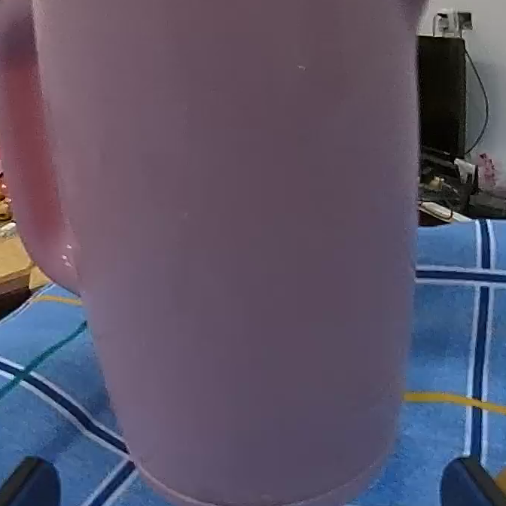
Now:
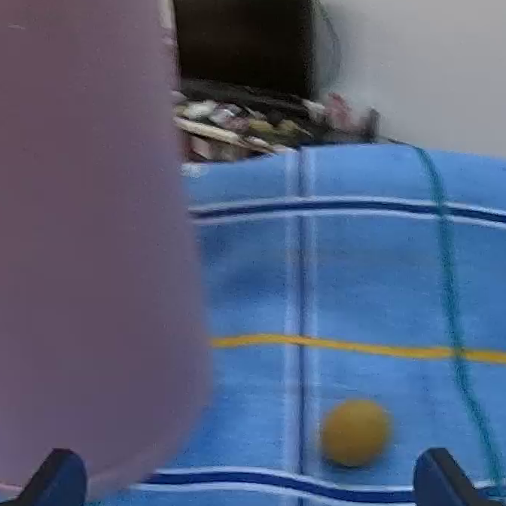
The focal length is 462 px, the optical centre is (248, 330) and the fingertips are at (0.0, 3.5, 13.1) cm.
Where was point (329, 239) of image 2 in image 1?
out of view
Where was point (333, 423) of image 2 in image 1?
out of view
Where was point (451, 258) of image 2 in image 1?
out of view
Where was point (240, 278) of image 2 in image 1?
[427, 338]
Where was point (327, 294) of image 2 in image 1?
[500, 362]
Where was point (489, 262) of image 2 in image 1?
out of view
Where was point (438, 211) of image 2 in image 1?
out of view
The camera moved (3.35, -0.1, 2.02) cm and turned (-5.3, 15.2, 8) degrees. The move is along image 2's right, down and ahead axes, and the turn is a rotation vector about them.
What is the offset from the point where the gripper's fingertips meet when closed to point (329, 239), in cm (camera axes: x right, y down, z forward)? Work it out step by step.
Match in image 1: out of view, so can't triangulate
Depth by eye ~ 23.3 cm
Right of the camera ~ 4.2 cm
Down from the camera ~ -4.7 cm
Offset = (right, down, depth) - fingertips = (4.2, -4.7, 23.3) - (0.0, 3.5, 13.1) = (4.2, -8.2, 10.2) cm
Between the fingers? no
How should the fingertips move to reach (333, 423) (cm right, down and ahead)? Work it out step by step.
Match in image 1: out of view, so can't triangulate
Depth by eye ~ 16.2 cm
Right of the camera = (x - centre x) * depth / focal length = (333 - 248) * 16.2 / 462 = 3.0 cm
Down from the camera = (y - centre y) * depth / focal length = (423 - 330) * 16.2 / 462 = 3.3 cm
Offset = (right, down, depth) - fingertips = (3.0, 3.3, 16.2) - (0.0, 3.5, 13.1) = (3.0, -0.2, 3.1) cm
Between the fingers? no
